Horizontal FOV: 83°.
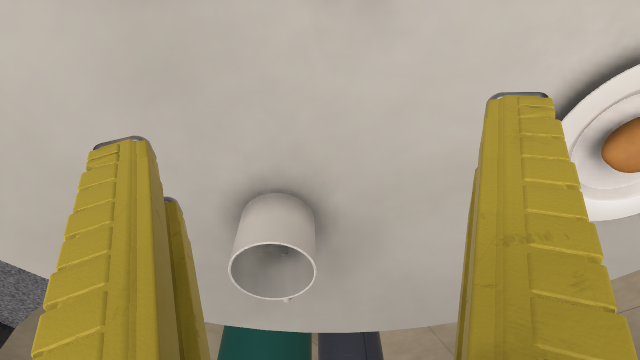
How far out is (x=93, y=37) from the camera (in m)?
0.345

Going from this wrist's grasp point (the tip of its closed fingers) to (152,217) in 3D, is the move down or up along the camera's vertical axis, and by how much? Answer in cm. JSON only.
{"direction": "down", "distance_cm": 1.7}

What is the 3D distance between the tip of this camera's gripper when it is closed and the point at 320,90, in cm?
25.0

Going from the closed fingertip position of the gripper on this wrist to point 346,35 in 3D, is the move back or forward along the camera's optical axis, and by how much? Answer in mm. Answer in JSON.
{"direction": "forward", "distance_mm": 202}

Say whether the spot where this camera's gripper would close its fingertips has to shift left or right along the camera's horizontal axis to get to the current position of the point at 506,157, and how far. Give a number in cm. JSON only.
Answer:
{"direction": "right", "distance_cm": 5.0}

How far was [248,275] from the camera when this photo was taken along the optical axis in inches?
17.72

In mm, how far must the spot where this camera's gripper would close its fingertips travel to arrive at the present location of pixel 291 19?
241

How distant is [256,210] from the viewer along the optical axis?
43.4 centimetres

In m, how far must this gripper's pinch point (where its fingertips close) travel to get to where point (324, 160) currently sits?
0.287

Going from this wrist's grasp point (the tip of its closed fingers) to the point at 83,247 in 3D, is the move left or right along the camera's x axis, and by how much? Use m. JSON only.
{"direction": "left", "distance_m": 0.057}

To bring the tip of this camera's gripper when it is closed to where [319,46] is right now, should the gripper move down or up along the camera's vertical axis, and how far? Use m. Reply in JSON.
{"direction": "up", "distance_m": 0.122}

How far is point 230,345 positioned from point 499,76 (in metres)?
1.585

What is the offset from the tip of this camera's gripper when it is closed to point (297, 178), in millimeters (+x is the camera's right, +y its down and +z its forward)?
(-27, 5, 301)

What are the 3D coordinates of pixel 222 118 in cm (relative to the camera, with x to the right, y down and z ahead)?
(-10.6, -6.7, 39.8)

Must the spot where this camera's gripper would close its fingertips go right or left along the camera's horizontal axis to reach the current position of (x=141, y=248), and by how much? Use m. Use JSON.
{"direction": "left", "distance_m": 0.043}

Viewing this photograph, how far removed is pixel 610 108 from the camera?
1.295 feet

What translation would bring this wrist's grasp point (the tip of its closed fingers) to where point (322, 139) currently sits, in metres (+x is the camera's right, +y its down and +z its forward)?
(0.003, -0.039, 0.269)

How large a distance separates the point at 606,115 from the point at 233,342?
1.589 meters

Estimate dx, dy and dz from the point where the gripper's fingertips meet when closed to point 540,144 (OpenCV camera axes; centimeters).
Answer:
(6.0, -0.2, -4.8)

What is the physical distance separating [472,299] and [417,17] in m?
0.330
